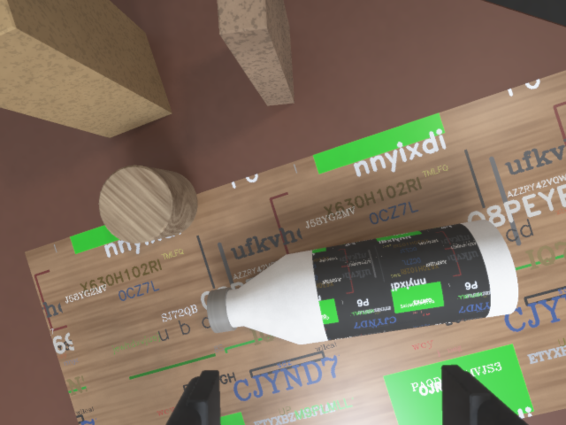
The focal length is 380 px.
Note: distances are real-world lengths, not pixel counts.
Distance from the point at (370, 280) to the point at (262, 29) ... 5.8 inches
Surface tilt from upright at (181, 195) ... 0 deg
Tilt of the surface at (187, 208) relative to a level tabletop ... 90 deg
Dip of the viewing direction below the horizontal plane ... 83 deg
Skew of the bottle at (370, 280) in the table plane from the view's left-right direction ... 11 deg
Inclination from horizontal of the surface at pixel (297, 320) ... 12 deg
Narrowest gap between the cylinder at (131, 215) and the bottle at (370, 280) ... 2.0 inches
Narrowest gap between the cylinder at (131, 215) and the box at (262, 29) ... 3.3 inches
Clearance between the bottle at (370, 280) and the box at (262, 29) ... 4.3 inches
